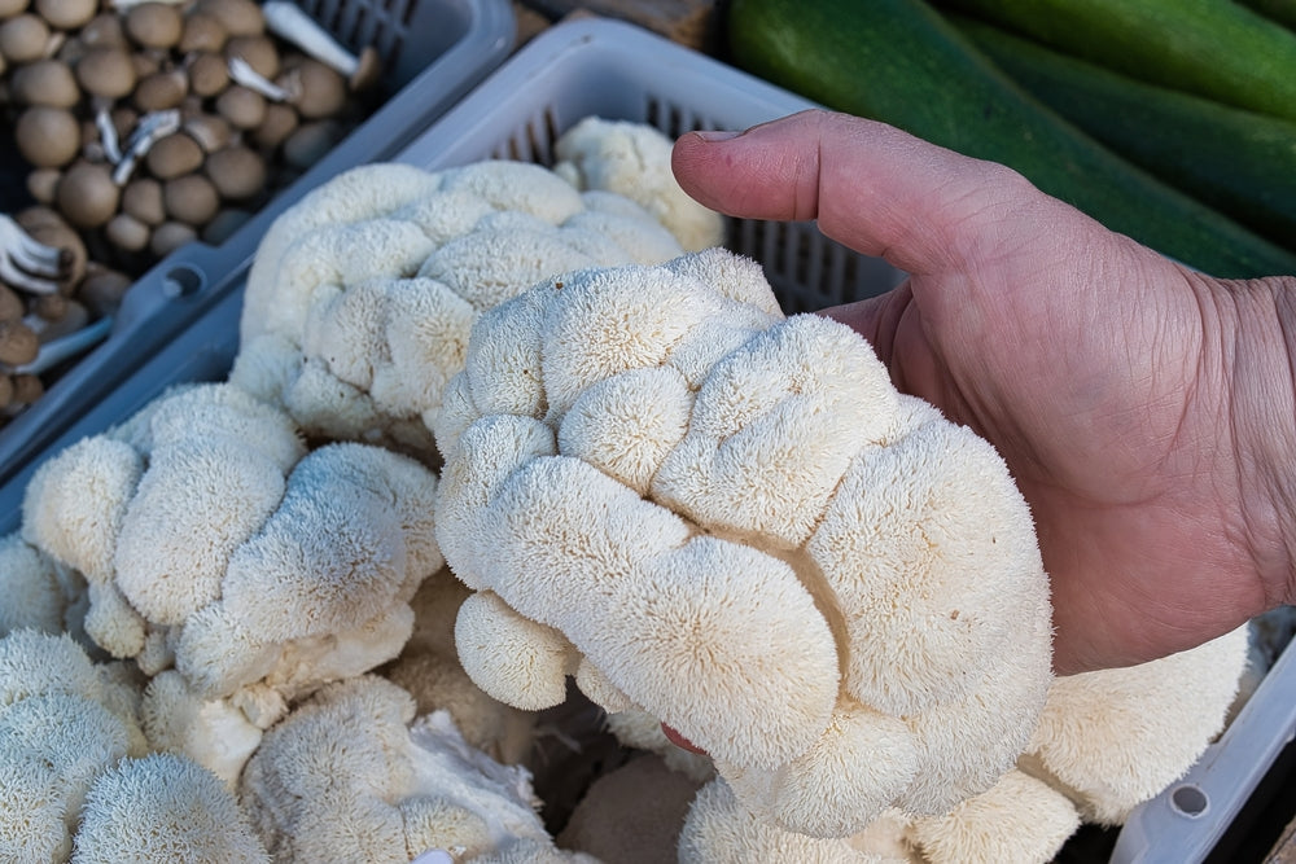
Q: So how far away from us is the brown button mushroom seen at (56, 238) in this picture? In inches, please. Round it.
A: 20 in
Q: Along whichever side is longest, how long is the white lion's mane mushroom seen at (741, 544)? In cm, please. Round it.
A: 12 cm
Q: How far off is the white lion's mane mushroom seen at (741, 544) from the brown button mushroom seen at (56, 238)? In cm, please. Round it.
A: 33 cm
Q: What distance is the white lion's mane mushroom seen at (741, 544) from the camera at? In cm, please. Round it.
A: 27 cm
